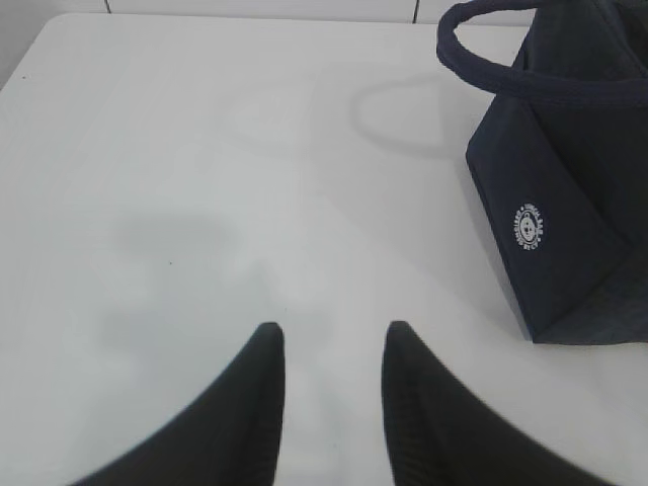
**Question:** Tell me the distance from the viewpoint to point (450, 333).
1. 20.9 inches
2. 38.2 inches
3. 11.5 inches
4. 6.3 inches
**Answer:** 3. 11.5 inches

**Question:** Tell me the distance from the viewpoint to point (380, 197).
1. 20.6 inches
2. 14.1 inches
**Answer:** 2. 14.1 inches

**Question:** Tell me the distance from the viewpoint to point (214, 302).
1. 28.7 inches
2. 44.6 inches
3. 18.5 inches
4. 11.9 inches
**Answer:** 4. 11.9 inches

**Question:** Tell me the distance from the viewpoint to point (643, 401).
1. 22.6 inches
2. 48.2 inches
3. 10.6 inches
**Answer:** 3. 10.6 inches

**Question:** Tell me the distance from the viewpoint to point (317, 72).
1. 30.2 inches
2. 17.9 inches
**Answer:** 2. 17.9 inches

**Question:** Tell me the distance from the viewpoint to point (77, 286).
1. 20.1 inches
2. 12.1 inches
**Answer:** 2. 12.1 inches

